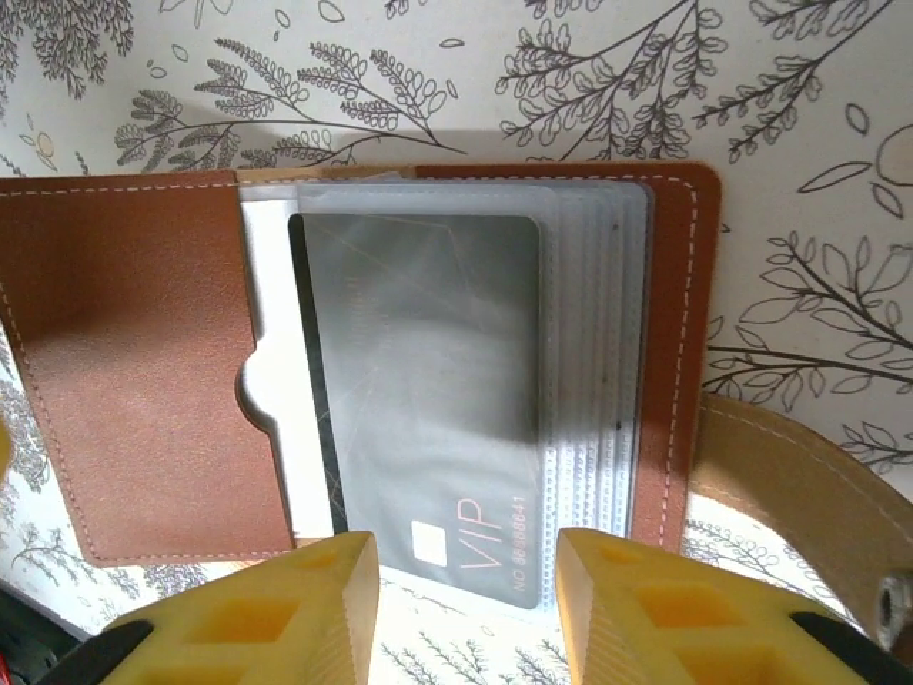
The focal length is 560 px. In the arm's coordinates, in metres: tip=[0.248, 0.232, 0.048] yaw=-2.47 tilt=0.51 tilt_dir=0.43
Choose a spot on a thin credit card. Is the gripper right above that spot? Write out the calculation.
Thin credit card: at (420, 306)
Where the gripper would land: (524, 481)
Gap right in the image ≈ -0.022 m
Gap up in the image ≈ 0.035 m
Image right, in the arm's axes = (cos(yaw), sin(yaw)) = (cos(-2.47), sin(-2.47)) = (-0.783, -0.622)
Image up, in the arm's axes = (-sin(yaw), cos(yaw)) = (0.622, -0.783)
Move = gap right × image right + gap up × image up = -0.022 × (-0.783, -0.622) + 0.035 × (0.622, -0.783) = (0.039, -0.014) m
Target = tip + move = (0.248, 0.232) + (0.039, -0.014) = (0.287, 0.218) m
Distance to move = √(0.039² + (-0.014)²) = 0.041 m
Lined up (within 0.02 m)? 0.041 ≥ 0.02, so no
